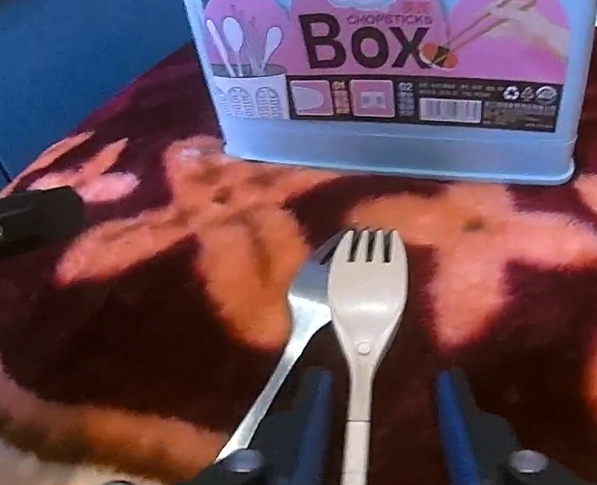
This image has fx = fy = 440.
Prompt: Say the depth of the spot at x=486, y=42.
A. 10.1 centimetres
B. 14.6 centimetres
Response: B

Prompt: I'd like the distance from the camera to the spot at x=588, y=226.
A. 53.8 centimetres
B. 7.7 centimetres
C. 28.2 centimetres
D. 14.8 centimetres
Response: D

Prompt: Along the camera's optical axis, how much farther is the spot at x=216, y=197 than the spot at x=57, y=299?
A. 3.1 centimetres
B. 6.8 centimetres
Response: A

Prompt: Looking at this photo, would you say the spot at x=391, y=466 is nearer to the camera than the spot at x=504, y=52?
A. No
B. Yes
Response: B

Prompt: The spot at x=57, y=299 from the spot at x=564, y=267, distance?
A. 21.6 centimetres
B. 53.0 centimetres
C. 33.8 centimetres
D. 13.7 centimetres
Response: A

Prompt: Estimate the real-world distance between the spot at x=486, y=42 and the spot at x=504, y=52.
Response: 0.8 centimetres

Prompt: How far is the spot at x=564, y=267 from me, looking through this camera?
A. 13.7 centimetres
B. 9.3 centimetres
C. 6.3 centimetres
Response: A

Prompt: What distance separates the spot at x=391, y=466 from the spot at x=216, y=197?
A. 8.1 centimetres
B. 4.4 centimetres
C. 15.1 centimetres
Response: C

